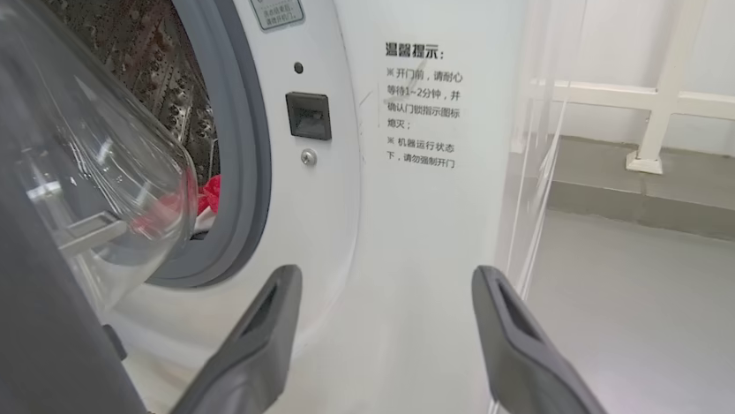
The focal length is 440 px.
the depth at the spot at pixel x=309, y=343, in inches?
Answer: 11.0 in
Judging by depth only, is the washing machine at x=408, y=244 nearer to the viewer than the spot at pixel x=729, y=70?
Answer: Yes
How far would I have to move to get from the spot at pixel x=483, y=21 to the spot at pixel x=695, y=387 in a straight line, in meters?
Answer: 0.643 m
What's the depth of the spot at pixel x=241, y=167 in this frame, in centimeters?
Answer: 24.6 cm
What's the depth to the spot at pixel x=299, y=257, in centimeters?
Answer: 26.8 cm
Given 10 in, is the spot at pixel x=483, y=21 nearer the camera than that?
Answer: Yes
